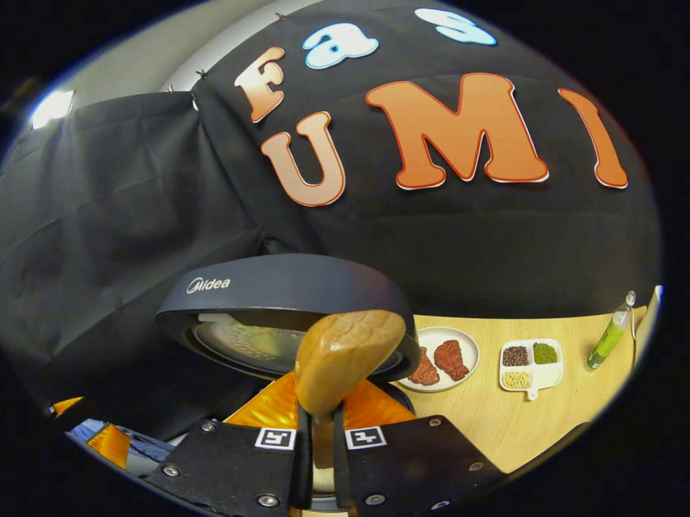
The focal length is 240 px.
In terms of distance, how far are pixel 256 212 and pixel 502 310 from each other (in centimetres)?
94.6

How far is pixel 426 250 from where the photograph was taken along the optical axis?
578 millimetres

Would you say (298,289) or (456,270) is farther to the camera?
(456,270)

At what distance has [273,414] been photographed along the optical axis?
0.253ft

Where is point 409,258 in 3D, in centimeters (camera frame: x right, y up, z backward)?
(17.7, 0.1, -61.5)

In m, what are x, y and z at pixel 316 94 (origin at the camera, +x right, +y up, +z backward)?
(-0.058, 0.505, -0.467)

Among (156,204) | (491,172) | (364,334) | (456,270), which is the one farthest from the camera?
(156,204)

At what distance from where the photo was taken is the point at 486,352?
417 millimetres

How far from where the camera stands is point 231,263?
0.382ft

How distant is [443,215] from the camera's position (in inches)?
19.95

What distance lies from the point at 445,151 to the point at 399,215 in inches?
8.60

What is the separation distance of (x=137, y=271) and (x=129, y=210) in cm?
27.9

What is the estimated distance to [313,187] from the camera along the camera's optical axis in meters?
0.645

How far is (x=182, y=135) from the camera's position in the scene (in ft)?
2.116

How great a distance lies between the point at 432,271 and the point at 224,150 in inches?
34.52

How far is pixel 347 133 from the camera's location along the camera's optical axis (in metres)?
0.505

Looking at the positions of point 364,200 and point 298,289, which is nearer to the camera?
point 298,289

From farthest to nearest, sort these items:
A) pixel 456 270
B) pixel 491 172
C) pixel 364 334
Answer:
pixel 456 270 > pixel 491 172 > pixel 364 334

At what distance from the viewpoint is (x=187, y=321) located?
11.3cm

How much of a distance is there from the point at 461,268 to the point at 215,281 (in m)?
0.584

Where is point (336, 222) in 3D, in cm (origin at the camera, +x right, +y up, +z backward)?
(-2.3, 12.0, -67.4)

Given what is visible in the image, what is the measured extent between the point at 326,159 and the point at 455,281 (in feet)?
1.676

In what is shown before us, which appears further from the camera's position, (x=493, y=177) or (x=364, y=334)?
(x=493, y=177)
